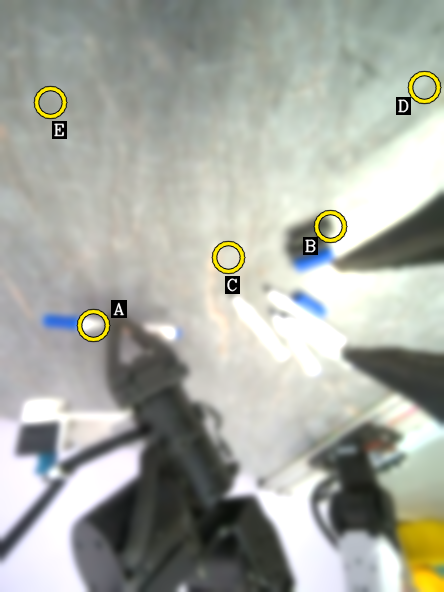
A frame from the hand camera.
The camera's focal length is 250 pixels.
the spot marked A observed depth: 27 centimeters.
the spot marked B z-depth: 23 centimeters.
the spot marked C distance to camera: 27 centimeters.
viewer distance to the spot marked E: 20 centimeters.
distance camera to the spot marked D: 18 centimeters.
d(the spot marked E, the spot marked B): 24 centimeters.
